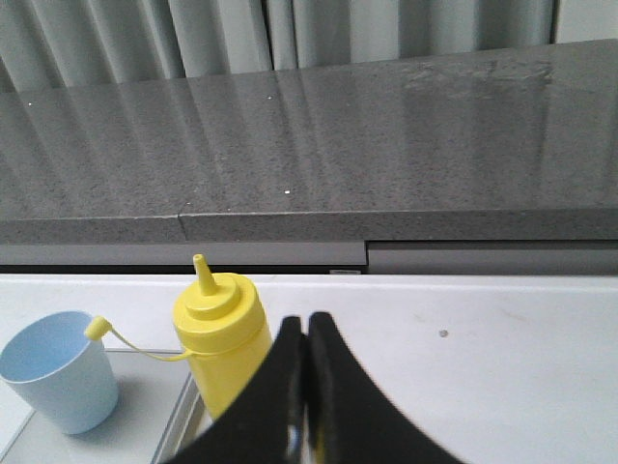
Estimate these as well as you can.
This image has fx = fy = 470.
A robot computes the horizontal offset from the light blue cup to the yellow seasoning bottle at (219,318) in image pixels, with x increasing rightward. Is that offset negative or positive?
A. positive B. negative
Answer: A
Copying the photo's arrangement of the light blue cup and the yellow seasoning bottle at (219,318) onto a shelf, which side would the light blue cup occupy, left or right?
A. right B. left
Answer: B
